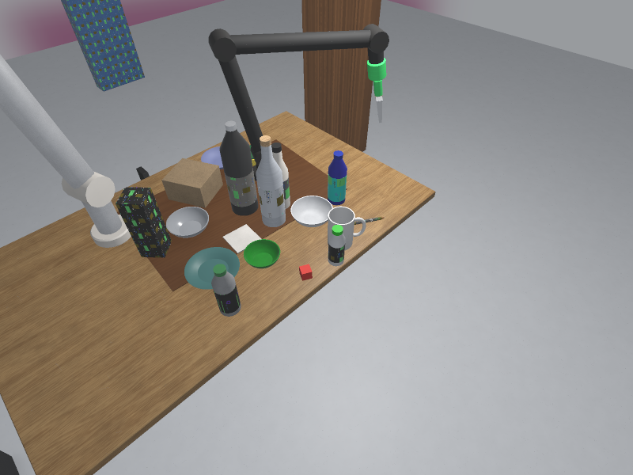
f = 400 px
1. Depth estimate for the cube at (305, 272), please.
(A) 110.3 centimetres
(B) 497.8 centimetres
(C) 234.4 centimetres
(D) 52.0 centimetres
(A)
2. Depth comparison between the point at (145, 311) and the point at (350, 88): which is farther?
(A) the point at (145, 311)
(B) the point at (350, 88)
(B)
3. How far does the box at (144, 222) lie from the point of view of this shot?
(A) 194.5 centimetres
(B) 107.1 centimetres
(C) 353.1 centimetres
(B)
